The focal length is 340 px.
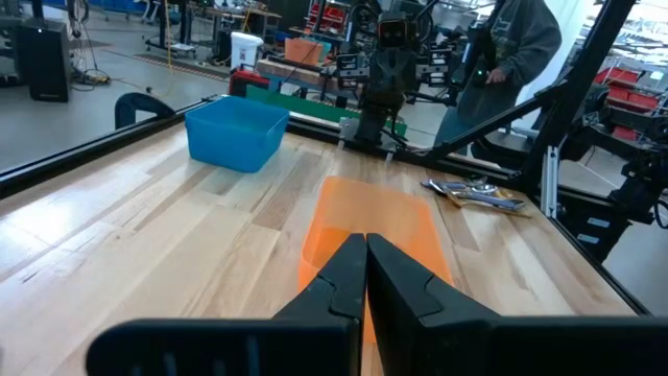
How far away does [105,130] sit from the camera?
2666mm

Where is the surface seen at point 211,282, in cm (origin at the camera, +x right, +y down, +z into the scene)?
(-11.5, 8.4, 31.0)

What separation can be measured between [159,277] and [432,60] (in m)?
0.491

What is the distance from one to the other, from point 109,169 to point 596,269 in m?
0.703

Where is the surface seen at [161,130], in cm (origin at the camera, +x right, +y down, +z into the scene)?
(-30.8, -10.7, 59.2)

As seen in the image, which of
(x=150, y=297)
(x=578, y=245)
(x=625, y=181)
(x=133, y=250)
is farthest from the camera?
(x=625, y=181)

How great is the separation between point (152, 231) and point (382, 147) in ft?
1.621

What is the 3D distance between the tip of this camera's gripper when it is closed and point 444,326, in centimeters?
5.9

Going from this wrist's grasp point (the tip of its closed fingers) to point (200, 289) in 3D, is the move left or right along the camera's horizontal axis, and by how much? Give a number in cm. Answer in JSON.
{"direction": "left", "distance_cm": 13.0}

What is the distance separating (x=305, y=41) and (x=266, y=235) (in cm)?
180.7

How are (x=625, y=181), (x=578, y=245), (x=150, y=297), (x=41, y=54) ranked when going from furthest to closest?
(x=41, y=54) → (x=625, y=181) → (x=578, y=245) → (x=150, y=297)

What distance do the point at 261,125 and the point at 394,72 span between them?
0.937ft

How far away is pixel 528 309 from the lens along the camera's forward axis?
37.9 cm

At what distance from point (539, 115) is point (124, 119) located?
83.4cm

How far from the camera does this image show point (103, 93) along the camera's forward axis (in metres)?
3.371

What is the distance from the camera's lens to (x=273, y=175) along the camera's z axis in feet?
1.772

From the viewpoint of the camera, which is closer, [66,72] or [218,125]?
[218,125]

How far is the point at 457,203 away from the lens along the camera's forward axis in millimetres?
596

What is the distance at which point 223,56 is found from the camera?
17.323ft

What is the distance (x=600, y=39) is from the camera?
1.968 ft

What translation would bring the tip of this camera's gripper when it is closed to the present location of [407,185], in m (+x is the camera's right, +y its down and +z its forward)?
(0.122, -0.029, 0.519)

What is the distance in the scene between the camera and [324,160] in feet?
2.118

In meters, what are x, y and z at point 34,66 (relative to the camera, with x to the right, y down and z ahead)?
(-2.513, -1.037, 2.791)

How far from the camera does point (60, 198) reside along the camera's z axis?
1.198 feet

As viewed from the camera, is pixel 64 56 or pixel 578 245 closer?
pixel 578 245

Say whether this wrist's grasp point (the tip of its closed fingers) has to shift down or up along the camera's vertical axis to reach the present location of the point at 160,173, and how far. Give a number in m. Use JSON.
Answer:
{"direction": "up", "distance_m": 0.042}

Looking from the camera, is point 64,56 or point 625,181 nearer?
point 625,181
